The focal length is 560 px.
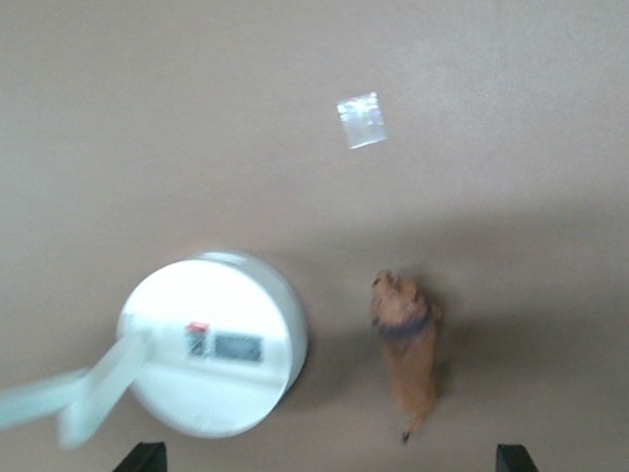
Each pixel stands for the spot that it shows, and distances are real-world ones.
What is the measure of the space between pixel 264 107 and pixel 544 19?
0.176 metres

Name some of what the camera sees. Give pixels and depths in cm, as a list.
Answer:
- lion statue (408, 356): 31.0 cm

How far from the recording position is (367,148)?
1.139 feet

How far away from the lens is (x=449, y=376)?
0.357 metres

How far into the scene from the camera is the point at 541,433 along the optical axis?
0.347m

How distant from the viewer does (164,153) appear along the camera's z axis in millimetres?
384

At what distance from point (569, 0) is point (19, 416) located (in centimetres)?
34.9

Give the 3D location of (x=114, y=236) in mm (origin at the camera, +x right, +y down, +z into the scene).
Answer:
(-139, 1, 404)

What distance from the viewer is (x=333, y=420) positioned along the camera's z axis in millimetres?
384

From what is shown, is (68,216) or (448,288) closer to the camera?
(448,288)

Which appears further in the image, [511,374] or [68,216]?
[68,216]

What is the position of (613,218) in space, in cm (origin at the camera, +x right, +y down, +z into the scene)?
(17.8, -1.1, 31.5)

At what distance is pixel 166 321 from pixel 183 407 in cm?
5.9

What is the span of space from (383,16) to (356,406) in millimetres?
252

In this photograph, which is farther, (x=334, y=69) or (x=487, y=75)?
(x=334, y=69)

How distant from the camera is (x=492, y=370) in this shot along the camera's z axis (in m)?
0.349

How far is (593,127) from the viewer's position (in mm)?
310

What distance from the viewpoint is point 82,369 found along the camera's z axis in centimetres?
43.1
